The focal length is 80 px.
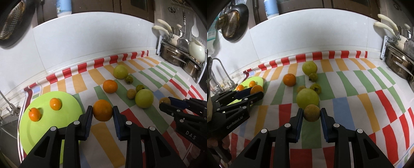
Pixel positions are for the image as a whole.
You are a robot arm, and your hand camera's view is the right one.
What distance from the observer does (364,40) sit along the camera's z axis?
0.293 meters

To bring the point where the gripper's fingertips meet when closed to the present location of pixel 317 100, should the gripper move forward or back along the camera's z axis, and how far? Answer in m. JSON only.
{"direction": "forward", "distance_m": 0.035}

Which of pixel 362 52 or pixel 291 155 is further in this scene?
pixel 362 52

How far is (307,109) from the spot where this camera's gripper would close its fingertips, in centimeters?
1.9

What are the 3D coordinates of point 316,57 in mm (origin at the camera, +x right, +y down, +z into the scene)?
(20, -144, 341)

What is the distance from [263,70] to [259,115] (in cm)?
27.7

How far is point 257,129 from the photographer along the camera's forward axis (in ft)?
0.479

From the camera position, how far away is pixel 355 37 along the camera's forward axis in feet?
0.953

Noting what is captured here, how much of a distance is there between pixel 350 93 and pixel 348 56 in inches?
9.25

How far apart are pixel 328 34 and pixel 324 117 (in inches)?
13.59

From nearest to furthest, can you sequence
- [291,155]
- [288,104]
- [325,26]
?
[291,155] → [288,104] → [325,26]

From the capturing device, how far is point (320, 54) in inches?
13.11

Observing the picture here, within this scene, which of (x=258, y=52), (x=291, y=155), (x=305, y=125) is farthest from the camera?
(x=258, y=52)

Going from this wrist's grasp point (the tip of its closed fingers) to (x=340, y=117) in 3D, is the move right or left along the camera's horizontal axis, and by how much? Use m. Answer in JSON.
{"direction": "right", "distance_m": 0.060}

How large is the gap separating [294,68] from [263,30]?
0.797 ft

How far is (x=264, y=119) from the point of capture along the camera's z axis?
0.169 m

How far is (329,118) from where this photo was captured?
0.089m

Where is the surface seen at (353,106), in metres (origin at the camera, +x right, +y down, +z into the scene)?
(0.100, 0.041, 0.168)

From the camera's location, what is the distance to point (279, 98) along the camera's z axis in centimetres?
21.5

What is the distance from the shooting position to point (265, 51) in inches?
12.38

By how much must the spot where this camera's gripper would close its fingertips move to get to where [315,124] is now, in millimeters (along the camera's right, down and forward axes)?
(6, 37, 22)

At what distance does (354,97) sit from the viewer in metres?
0.185

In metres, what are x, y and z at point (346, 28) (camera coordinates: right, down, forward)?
(0.161, -0.277, 0.263)

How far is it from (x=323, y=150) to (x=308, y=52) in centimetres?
35.6

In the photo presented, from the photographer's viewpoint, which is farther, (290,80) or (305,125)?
(290,80)

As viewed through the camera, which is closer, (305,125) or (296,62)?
(305,125)

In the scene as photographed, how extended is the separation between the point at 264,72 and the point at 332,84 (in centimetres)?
32.0
